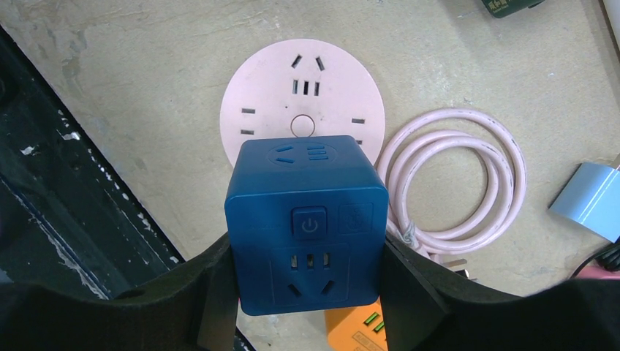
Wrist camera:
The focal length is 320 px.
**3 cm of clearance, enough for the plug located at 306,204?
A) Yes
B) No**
B

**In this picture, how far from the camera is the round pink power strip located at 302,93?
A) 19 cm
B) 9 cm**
A

